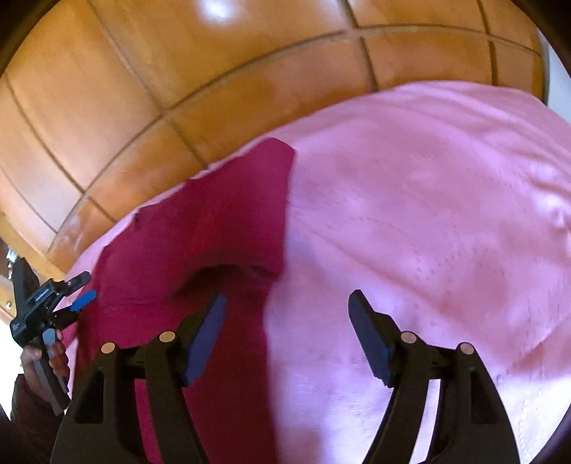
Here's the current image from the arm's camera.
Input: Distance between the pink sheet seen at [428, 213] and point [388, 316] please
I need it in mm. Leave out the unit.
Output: 108
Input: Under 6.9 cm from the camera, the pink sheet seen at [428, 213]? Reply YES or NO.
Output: NO
